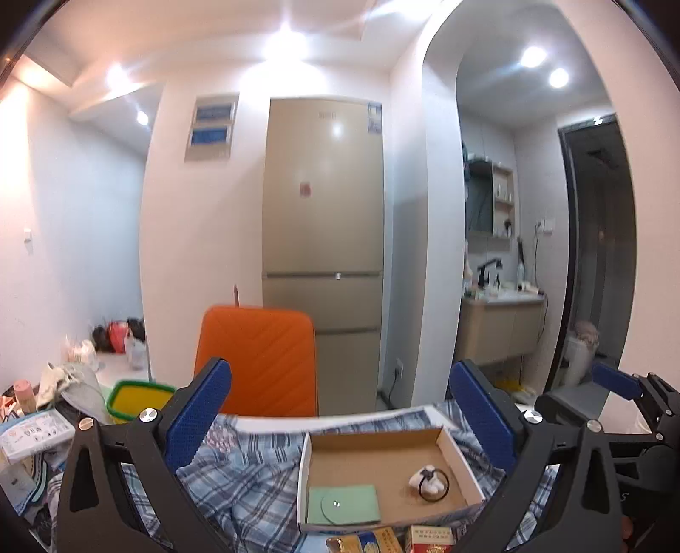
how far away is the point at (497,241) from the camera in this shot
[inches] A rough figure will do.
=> 70 in.
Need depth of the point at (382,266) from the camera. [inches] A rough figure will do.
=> 44 in.
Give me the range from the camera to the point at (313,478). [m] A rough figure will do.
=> 0.31 m.
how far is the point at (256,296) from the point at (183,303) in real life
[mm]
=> 494 mm.
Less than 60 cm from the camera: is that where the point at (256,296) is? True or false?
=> False.
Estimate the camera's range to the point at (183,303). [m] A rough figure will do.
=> 1.44 m.
